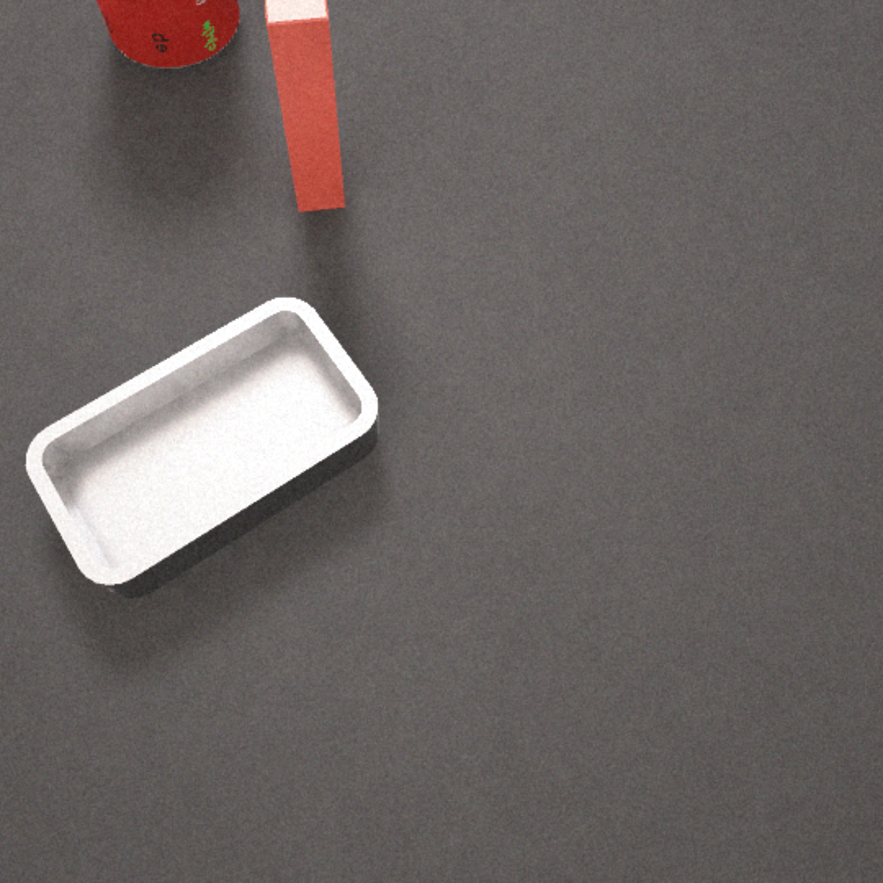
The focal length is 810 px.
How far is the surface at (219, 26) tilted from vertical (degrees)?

0

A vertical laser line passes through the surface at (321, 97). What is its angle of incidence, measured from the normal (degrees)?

90

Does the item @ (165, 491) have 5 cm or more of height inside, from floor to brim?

No.

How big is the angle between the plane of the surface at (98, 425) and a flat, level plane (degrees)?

90

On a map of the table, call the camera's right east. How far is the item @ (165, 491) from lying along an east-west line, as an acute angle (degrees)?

35

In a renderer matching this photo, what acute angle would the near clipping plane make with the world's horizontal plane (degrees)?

22

